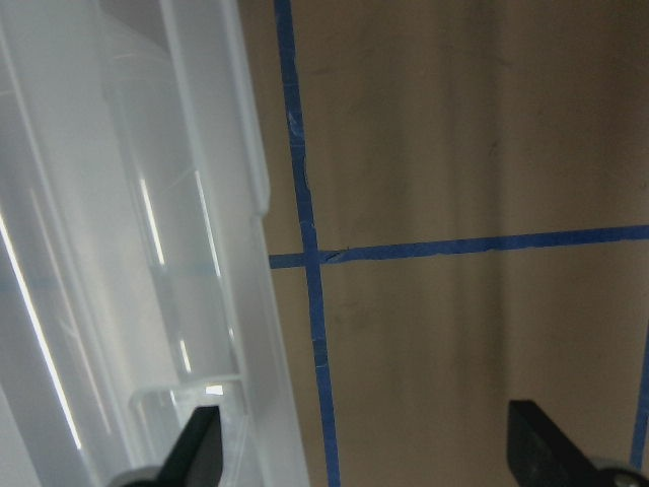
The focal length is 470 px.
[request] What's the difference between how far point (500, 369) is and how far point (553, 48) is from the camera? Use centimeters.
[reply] 6.5 cm.
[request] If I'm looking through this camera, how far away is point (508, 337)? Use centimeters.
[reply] 33.8 cm.
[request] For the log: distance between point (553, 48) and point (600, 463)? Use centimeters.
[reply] 31.1 cm.
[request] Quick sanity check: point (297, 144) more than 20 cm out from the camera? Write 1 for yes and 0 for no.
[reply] 1
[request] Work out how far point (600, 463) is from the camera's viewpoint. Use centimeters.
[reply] 36.7 cm.
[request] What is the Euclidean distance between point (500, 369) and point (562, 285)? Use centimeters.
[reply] 7.6 cm.
